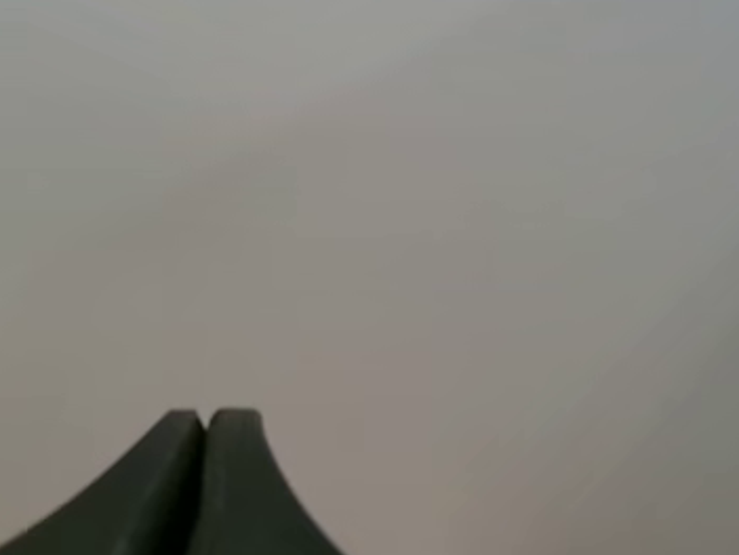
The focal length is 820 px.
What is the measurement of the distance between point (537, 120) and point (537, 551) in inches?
12.14

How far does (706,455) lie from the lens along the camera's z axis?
55.1 cm

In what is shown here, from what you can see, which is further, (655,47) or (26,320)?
(26,320)

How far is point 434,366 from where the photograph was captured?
0.50m

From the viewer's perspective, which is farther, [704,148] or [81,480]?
[81,480]

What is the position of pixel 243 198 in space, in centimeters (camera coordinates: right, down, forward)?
(-6.8, -4.3, 43.5)

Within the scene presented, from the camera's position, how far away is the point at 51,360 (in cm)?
47.1

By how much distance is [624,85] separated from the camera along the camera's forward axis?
428 millimetres

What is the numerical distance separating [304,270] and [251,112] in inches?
3.77

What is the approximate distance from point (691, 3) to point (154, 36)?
0.27 meters

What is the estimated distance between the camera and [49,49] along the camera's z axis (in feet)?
1.27

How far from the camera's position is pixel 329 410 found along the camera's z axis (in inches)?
19.98

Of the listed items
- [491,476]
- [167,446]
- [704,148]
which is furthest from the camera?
[491,476]

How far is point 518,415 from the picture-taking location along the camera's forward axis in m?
0.52

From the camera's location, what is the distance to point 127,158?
16.42 inches

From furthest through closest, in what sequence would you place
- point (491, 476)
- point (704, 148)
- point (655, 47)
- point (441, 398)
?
point (491, 476) → point (441, 398) → point (704, 148) → point (655, 47)

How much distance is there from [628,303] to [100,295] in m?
0.30

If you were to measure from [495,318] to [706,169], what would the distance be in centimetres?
14.1

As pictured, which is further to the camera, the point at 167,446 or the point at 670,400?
the point at 670,400

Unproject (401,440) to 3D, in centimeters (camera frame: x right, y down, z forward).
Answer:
(1.9, 10.2, 52.3)

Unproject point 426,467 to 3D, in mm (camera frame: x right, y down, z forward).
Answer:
(35, 121, 535)

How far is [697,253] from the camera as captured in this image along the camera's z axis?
47.9 centimetres
